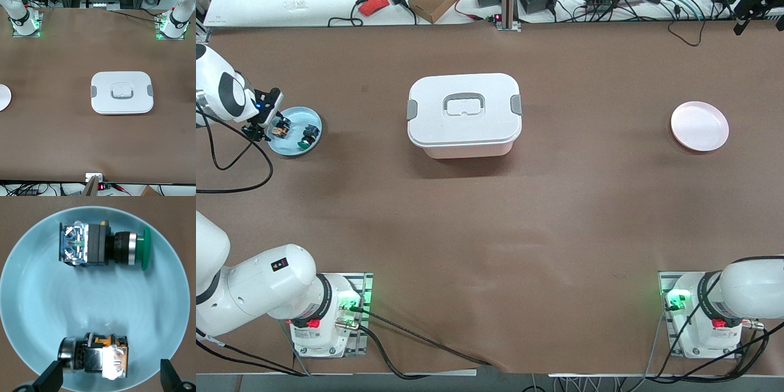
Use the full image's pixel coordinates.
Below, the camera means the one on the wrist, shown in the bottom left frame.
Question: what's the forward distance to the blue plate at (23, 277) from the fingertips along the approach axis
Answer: The approach depth from the fingertips to the blue plate at (23, 277) is about 1.2 centimetres.

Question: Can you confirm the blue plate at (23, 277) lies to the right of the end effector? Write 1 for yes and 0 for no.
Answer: 0

